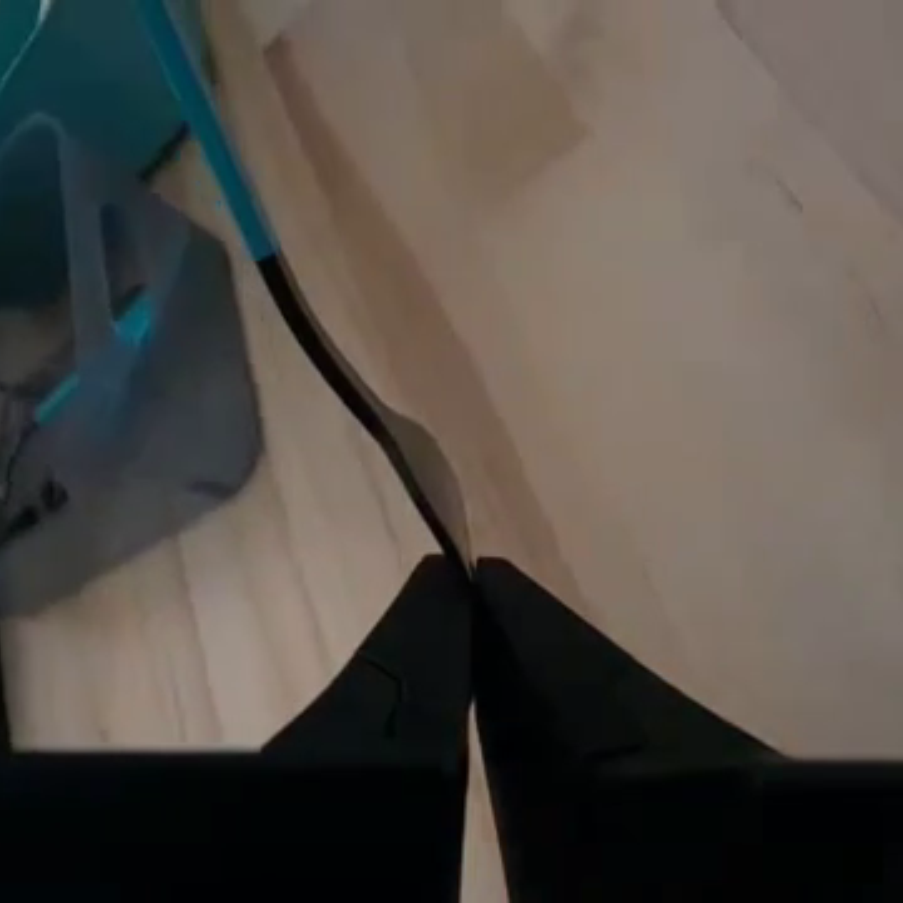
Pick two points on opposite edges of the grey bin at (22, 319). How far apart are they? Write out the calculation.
Physical size ≈ 18.6 cm
Edges: (10, 138), (42, 603)
Size in pixels = √((42 − 10)² + (603 − 138)²) = 466 px
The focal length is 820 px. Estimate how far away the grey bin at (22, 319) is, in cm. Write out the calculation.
Distance from the camera = focal length × physical size ÷ size in pixels = 820 × 18.6 ÷ 466 = 32.7 cm
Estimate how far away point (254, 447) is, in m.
0.302
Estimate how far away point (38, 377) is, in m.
0.403
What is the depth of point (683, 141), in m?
0.227
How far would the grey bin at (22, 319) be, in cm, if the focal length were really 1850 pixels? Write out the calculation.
Distance from the camera = focal length × physical size ÷ size in pixels = 1850 × 18.6 ÷ 466 = 73.8 cm
